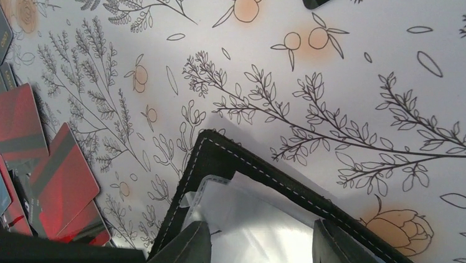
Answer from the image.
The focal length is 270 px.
Trimming the image from the bottom edge upward, which of the blue card at (0, 191) or the black VIP card at (312, 0) stays visible longer? the black VIP card
Suppose the black VIP card at (312, 0) were placed in the red card at (65, 187)'s spot. Would it appear larger in the camera image than it does now? no
If I tell someone to run a cable straight from the camera to one object, which needs less cable, the red card at (65, 187) or the black VIP card at (312, 0)? the black VIP card
If the photo were rotated 180 degrees, would the black VIP card at (312, 0) be to the right or left of the blue card at (0, 191)? left
If the image's left-right axis were reversed, which side of the red card at (65, 187) would the black VIP card at (312, 0) be on: right or left? left
